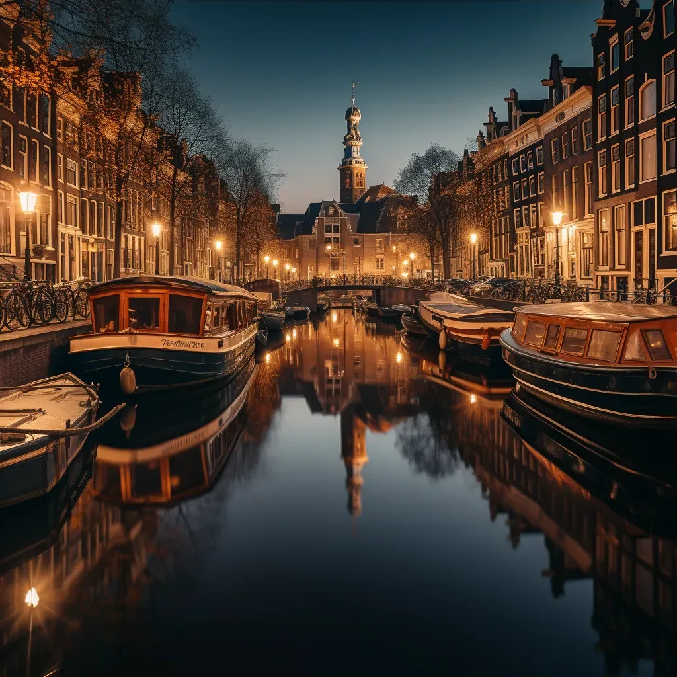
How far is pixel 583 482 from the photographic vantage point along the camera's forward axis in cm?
1106

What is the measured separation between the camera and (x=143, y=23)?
55.0 ft

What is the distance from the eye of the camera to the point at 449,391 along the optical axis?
21422 millimetres

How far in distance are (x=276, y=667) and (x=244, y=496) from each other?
16.6 ft

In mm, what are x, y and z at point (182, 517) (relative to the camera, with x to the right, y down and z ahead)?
(-2041, 2344, 9484)

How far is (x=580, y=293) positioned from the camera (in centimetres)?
2911

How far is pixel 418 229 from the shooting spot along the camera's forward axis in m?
58.6

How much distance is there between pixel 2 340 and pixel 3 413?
15.9 feet

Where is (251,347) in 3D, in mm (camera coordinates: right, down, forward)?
(-3704, 380, 30828)

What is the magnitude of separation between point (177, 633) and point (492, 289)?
3886cm

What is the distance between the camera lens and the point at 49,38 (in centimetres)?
2467

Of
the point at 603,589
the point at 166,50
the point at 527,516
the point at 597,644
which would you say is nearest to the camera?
the point at 597,644

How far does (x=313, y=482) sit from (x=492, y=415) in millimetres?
6968

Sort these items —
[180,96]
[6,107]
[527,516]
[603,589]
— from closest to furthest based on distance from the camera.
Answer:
[603,589]
[527,516]
[6,107]
[180,96]

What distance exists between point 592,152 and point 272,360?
869 inches

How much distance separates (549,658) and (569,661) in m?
0.16

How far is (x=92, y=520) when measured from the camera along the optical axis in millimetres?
9250

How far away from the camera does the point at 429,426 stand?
53.2 feet

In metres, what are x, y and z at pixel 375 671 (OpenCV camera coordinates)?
(0.29, 2.54, 5.53)

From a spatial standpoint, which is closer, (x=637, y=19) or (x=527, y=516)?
(x=527, y=516)

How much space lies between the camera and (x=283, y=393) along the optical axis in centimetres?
2161

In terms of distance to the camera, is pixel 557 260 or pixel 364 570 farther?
pixel 557 260
